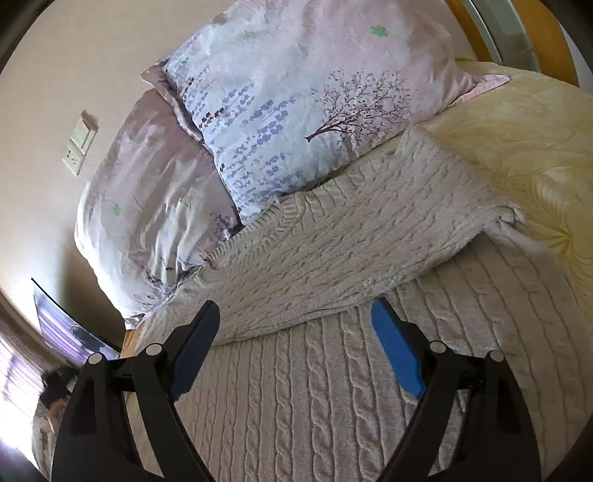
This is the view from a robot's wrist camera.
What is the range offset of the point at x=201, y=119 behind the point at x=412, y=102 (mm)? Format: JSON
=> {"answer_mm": 90}
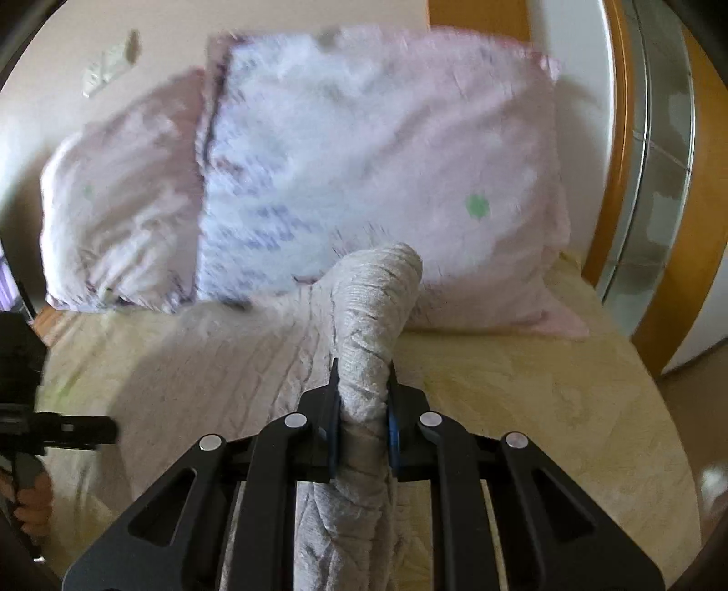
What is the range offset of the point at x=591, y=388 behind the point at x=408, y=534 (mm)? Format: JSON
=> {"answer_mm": 71}
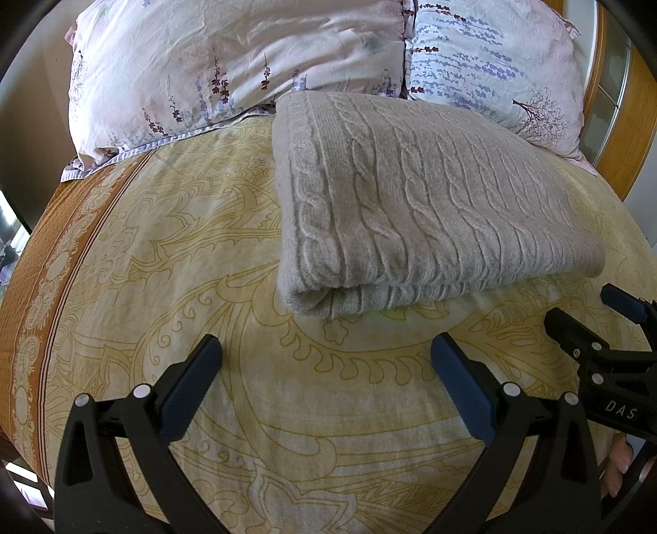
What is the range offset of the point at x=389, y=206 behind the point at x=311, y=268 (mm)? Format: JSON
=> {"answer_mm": 26}
